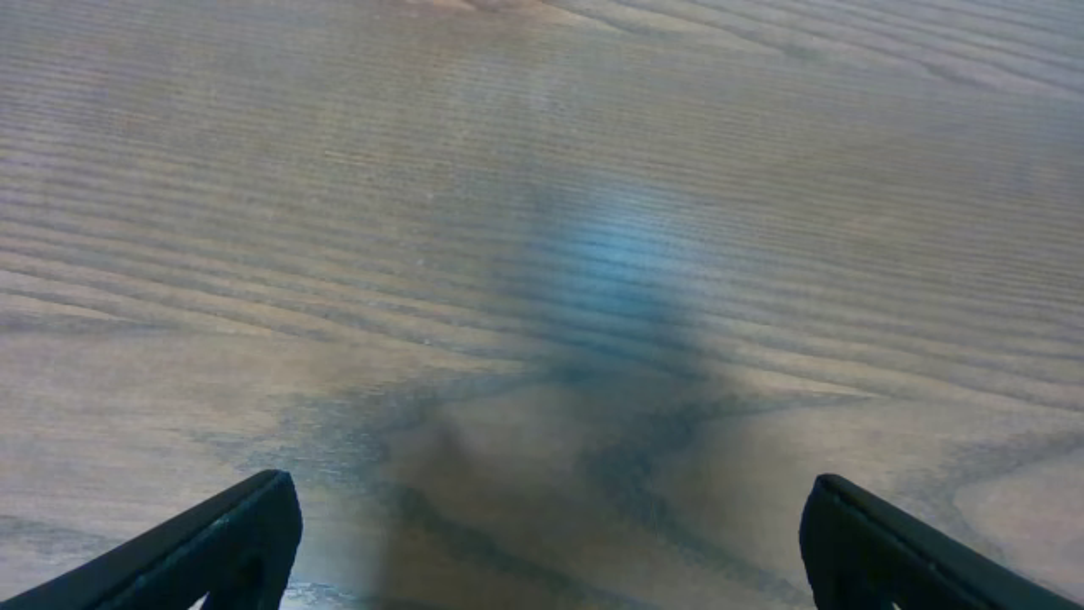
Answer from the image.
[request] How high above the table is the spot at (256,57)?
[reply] about 0.0 centimetres
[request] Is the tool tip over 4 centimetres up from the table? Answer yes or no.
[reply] yes
